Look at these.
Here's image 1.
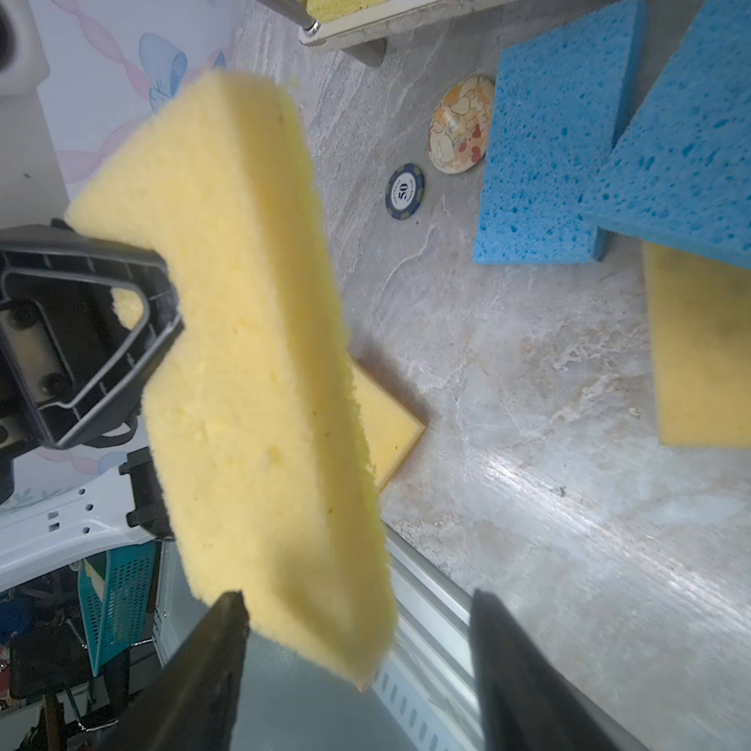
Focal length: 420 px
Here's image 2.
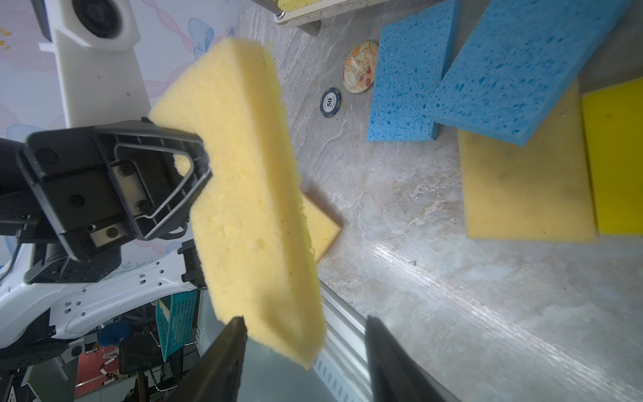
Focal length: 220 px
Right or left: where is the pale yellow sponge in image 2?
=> left
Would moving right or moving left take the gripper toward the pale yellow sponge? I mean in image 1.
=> left
